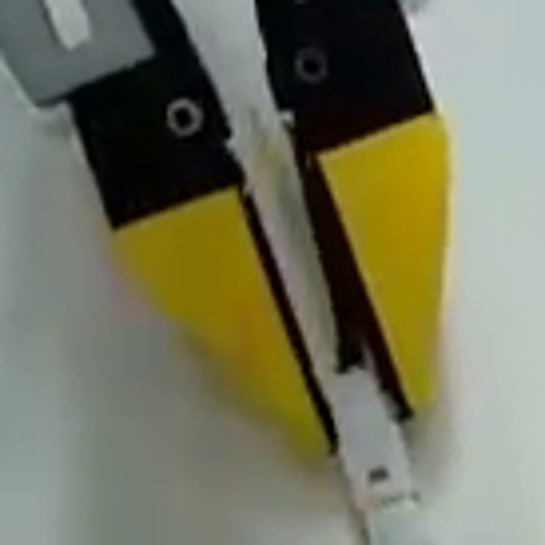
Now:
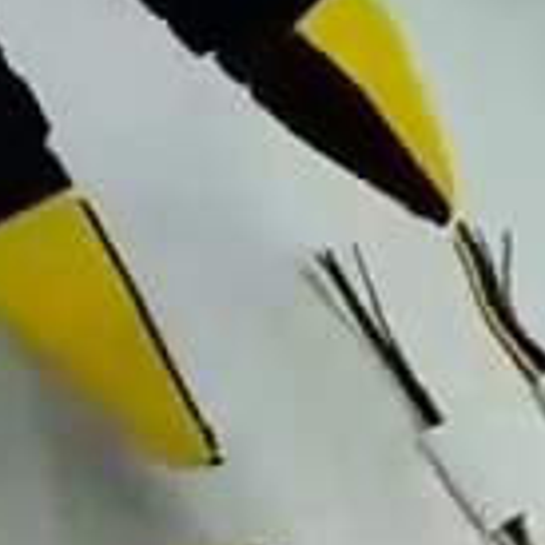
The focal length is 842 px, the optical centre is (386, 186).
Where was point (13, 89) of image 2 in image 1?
moved
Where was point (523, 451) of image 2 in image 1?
out of view
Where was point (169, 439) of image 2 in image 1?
moved
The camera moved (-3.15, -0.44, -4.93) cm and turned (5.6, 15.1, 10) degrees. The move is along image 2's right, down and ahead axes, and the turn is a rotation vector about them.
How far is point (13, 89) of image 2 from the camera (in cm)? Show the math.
In image 1: it moved, so can't triangulate
Estimated depth ≈ 12.2 cm
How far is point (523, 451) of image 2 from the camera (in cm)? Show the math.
In image 1: out of view, so can't triangulate
Estimated depth ≈ 20.8 cm
